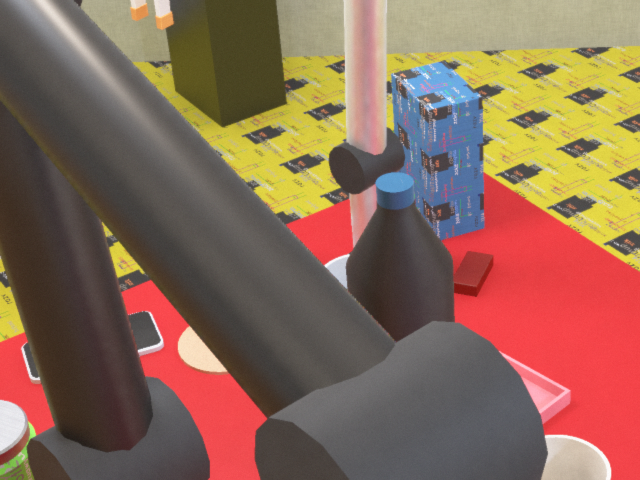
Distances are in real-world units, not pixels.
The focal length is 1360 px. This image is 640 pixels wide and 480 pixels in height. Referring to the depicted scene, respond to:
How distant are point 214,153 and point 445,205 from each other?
0.801 metres

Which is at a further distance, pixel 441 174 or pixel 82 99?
pixel 441 174

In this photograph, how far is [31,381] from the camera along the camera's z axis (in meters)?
1.392

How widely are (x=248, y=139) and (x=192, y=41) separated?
30.9cm

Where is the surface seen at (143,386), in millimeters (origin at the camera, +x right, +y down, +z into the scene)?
(-131, 109, 1014)

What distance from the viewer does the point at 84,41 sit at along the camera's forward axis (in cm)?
79.2

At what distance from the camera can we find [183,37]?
3.746m

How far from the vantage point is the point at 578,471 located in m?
1.163

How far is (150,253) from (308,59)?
3.379 metres

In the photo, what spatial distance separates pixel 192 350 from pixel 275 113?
2427 mm

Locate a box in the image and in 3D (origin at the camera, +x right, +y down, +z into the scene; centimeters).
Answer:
[441,146], at (13.2, -10.2, 148.3)

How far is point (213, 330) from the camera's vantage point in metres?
0.694

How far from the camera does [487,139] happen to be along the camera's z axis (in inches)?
141.03

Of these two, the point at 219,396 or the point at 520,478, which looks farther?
the point at 219,396

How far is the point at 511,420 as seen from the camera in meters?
0.638

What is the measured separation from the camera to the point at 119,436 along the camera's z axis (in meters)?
1.001

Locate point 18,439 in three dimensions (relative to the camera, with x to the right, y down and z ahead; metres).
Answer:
(-0.254, 0.168, 1.148)

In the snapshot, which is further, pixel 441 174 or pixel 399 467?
pixel 441 174
